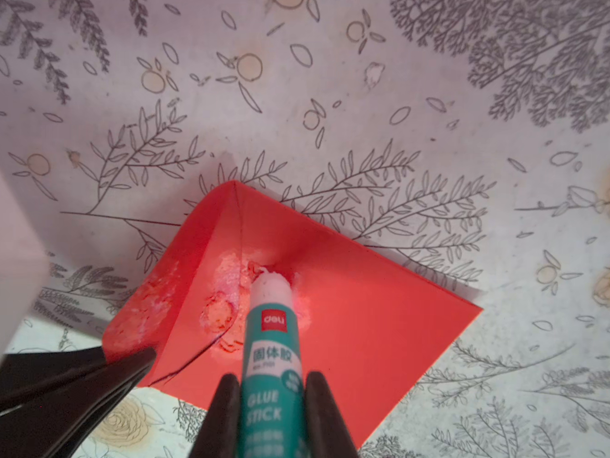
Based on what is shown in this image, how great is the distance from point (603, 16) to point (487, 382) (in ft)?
0.517

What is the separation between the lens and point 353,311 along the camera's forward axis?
144 mm

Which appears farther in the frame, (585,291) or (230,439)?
(585,291)

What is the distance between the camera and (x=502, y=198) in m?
0.139

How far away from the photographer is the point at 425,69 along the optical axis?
113 millimetres

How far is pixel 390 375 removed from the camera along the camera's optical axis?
0.161 metres

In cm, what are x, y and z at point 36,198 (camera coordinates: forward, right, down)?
(10.5, -10.3, -1.1)

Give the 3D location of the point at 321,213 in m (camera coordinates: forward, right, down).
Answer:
(0.129, 0.006, -0.006)

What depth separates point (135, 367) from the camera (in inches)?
4.52

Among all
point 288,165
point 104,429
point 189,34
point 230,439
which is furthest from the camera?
point 104,429

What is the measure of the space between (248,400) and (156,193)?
0.078 meters

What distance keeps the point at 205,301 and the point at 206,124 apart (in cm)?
7.1

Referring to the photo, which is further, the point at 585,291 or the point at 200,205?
the point at 585,291

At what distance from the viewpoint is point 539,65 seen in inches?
4.69

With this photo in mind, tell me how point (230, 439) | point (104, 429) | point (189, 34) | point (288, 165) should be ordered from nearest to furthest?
1. point (230, 439)
2. point (189, 34)
3. point (288, 165)
4. point (104, 429)

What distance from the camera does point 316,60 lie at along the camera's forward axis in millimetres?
105

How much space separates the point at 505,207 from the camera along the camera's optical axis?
140 millimetres

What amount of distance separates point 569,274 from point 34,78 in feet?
0.757

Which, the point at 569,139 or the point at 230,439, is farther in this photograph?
the point at 569,139

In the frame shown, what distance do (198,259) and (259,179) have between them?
0.041 m

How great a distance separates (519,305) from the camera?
0.161m

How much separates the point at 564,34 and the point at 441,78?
44mm

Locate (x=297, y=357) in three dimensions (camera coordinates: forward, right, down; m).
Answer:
(0.091, -0.003, 0.035)
